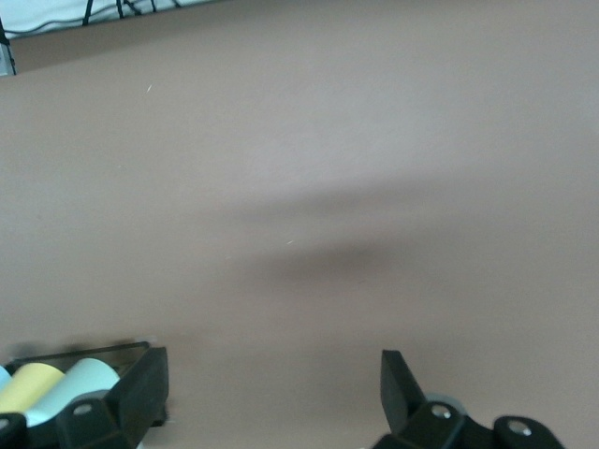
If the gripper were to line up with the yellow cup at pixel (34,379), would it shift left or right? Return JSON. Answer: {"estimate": "left"}
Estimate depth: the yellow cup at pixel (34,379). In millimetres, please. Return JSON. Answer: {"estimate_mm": 437}
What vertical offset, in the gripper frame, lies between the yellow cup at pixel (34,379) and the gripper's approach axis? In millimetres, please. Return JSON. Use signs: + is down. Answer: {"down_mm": 158}
